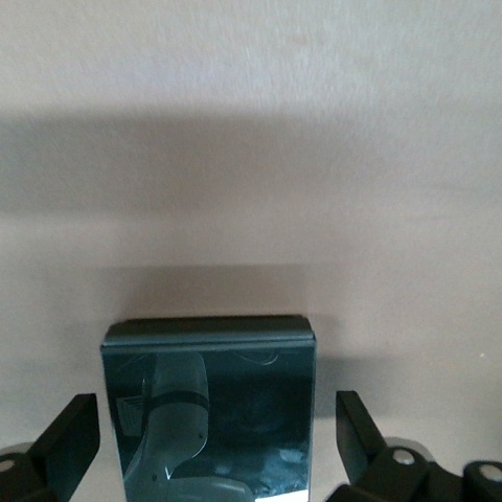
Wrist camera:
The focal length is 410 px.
the glossy black phone @ (207, 407) depth value (centimeters)	14
